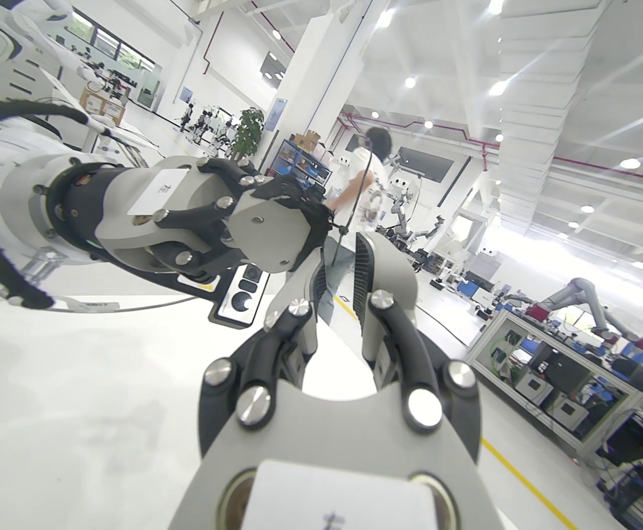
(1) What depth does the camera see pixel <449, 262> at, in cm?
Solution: 621 cm.
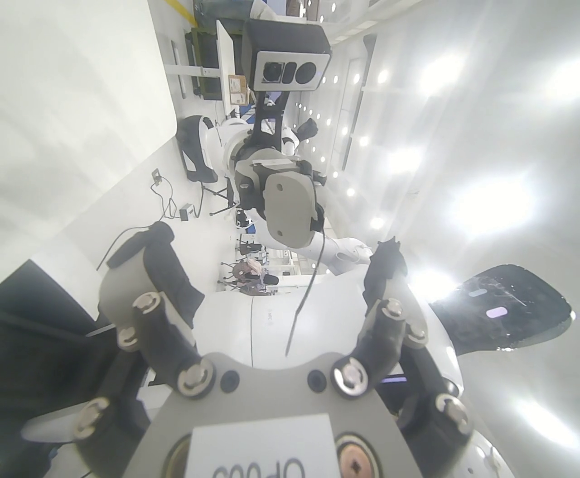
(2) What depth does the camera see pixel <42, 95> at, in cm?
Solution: 23 cm.
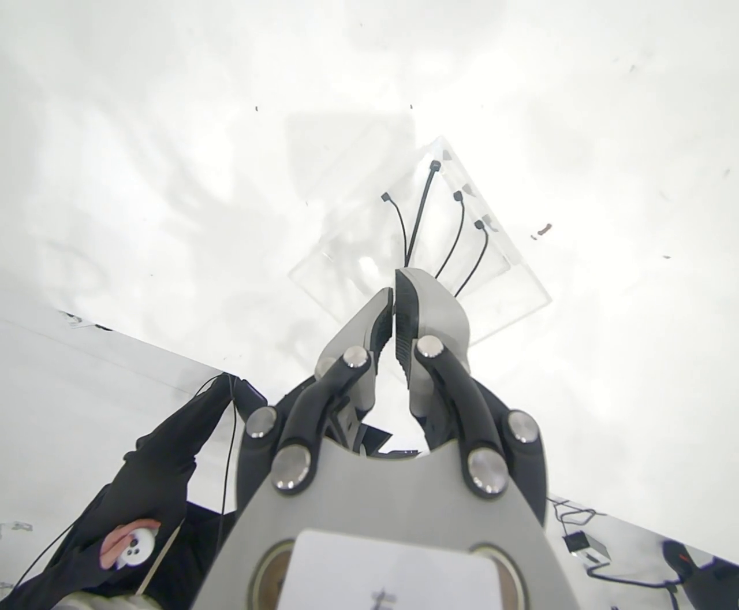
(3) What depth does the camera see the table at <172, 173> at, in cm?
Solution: 15 cm.
